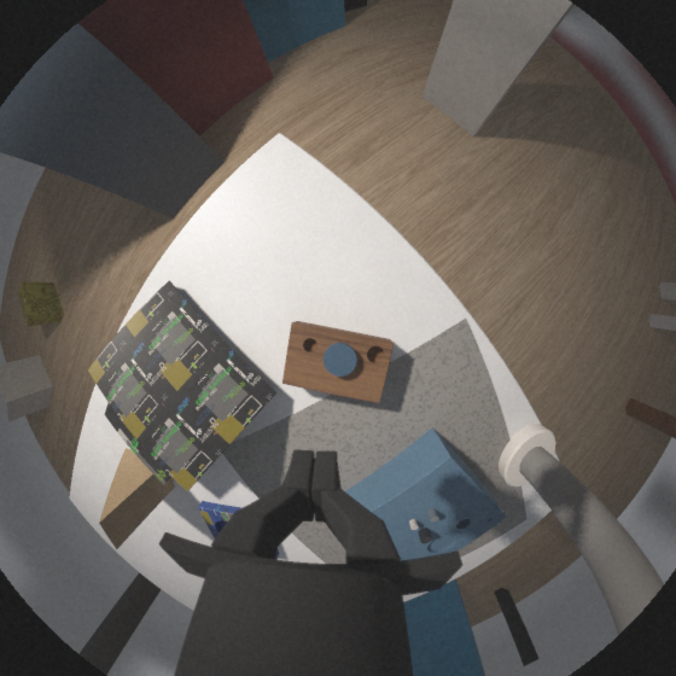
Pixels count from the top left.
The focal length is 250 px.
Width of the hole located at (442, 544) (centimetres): 4 cm
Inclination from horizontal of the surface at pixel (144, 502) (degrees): 90°
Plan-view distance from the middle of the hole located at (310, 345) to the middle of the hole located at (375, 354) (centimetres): 6 cm
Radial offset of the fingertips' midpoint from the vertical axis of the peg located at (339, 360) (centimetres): 2 cm
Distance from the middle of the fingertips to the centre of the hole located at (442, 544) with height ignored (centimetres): 24 cm
